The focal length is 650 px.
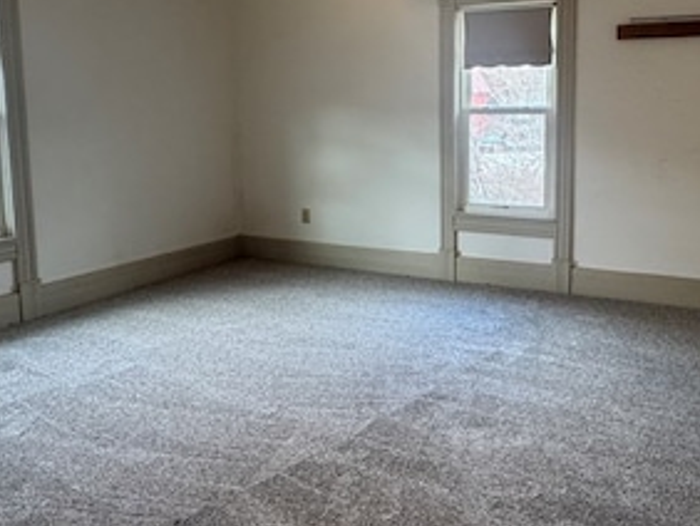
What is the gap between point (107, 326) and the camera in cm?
414

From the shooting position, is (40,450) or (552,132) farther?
(552,132)

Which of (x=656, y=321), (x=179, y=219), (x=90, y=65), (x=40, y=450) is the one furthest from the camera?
(x=179, y=219)

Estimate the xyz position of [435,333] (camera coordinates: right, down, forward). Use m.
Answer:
(0.51, 0.38, 3.70)

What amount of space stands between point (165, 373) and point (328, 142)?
2334 mm

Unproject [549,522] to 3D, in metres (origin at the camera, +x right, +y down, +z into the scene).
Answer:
(0.63, 0.78, 2.02)

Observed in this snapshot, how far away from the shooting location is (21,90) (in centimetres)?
408

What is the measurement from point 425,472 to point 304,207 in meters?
3.29

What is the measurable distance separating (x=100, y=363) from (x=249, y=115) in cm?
256

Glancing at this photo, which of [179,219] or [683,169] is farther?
[179,219]

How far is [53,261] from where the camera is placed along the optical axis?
14.5 ft

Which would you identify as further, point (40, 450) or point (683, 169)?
point (683, 169)

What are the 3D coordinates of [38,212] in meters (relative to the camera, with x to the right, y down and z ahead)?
(-1.79, -0.35, 4.30)

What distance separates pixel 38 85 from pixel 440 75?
2.47 meters

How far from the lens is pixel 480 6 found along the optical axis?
13.7ft

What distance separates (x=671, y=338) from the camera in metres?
3.37

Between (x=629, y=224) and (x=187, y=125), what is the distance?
130 inches

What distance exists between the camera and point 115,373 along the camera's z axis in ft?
11.3

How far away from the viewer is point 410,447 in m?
2.52

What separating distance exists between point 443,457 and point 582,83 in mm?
2623

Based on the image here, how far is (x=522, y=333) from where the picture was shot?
3605 mm

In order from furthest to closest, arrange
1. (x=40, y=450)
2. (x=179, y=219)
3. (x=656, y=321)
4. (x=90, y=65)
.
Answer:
(x=179, y=219) > (x=90, y=65) > (x=656, y=321) > (x=40, y=450)

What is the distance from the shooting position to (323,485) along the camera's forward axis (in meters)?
2.34
